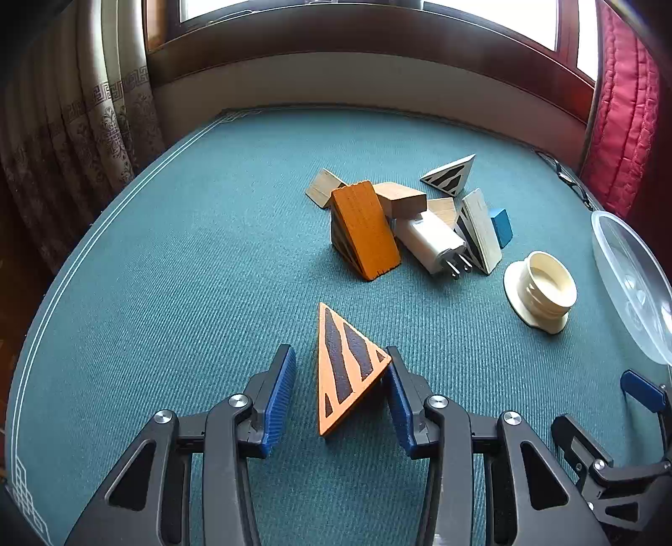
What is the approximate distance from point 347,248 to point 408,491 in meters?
0.140

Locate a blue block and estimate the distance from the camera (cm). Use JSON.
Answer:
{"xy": [502, 227], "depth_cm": 18.0}

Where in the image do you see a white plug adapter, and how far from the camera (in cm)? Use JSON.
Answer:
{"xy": [432, 241], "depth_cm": 15.1}

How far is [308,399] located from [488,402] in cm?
9.5

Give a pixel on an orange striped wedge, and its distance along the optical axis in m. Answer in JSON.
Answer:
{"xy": [342, 370], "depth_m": 0.093}

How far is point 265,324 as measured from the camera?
13.9 centimetres

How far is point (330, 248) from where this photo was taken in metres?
0.176

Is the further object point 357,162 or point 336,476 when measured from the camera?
point 357,162

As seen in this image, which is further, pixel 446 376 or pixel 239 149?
pixel 239 149

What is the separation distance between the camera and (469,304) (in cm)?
14.8

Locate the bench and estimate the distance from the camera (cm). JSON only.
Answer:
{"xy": [167, 273], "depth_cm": 16.2}

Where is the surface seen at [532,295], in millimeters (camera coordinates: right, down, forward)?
(131, 7, 135)

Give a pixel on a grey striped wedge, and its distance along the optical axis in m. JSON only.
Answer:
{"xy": [479, 231], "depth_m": 0.157}

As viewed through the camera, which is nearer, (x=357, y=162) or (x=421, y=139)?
(x=357, y=162)

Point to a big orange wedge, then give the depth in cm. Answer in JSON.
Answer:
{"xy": [365, 231], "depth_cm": 15.4}

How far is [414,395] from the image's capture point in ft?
0.262

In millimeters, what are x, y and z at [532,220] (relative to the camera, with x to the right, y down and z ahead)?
(209, -68, 210)

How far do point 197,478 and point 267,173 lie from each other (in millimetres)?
263

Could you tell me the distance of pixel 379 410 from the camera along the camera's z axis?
0.111 meters

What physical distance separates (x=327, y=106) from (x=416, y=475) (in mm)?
536

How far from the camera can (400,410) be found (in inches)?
3.15

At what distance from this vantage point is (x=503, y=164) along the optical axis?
293mm

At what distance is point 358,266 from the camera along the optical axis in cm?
15.9
